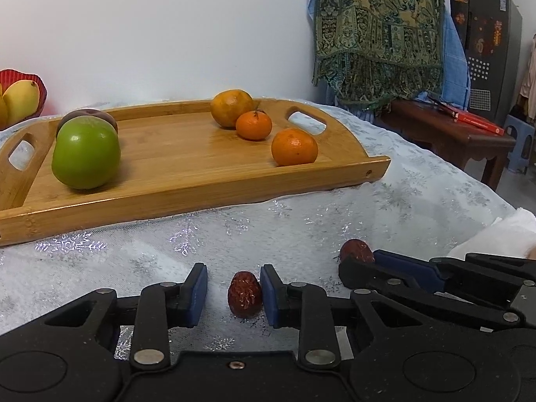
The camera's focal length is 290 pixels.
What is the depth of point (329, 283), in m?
0.170
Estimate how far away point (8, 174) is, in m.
0.199
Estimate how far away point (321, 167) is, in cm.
23.5
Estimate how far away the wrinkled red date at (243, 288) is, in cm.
15.1
